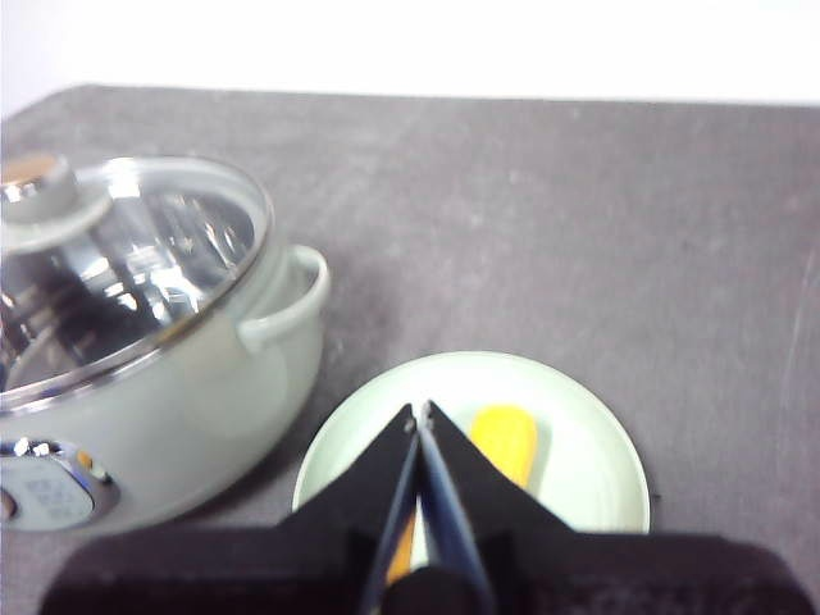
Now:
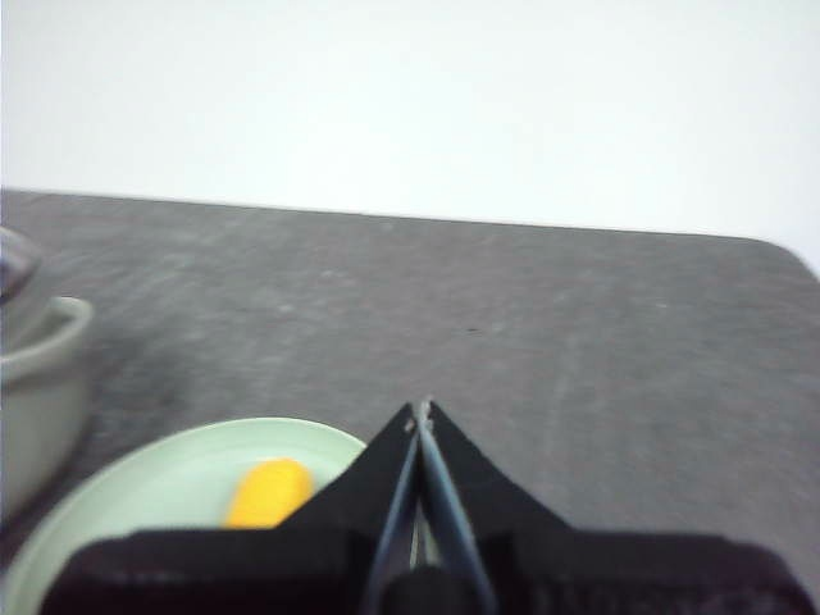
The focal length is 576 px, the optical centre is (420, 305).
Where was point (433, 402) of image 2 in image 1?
[648, 337]
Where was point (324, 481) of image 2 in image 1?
[543, 419]
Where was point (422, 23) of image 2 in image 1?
out of view
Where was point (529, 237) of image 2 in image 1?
[750, 121]
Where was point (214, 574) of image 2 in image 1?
on the gripper
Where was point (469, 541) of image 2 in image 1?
on the gripper
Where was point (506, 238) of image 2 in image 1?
[721, 124]
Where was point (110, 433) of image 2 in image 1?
[338, 354]
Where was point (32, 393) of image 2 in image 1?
[288, 339]
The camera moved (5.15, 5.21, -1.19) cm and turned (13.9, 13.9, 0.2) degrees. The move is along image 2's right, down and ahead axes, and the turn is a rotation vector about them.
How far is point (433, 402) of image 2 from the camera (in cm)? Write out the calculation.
Match in image 1: (648, 337)
Lens distortion: small
With the camera's turn undone = (648, 337) rotated by (-13.9, -13.9, -0.2) degrees = (504, 475)
Disparity in y = 475 − 402 = 73 px
Pixels from centre = 475 − 305 = 170 px
Depth = (focal length × move down − pixels from centre × move ahead) ÷ disparity = (576 × 5.21 − 170 × (-1.19)) ÷ 73 = (3000.96 − (-202.3)) ÷ 73 = 3203.26 ÷ 73 = 43.9 cm
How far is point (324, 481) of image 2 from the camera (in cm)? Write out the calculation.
Match in image 1: (543, 419)
Lens distortion: small
With the camera's turn undone = (543, 419) rotated by (-13.9, -13.9, -0.2) degrees = (406, 571)
Disparity in y = 571 − 481 = 90 px
Pixels from centre = 571 − 305 = 266 px
Depth = (focal length × move down − pixels from centre × move ahead) ÷ disparity = (576 × 5.21 − 266 × (-1.19)) ÷ 90 = (3000.96 − (-316.54)) ÷ 90 = 3317.5 ÷ 90 = 36.9 cm
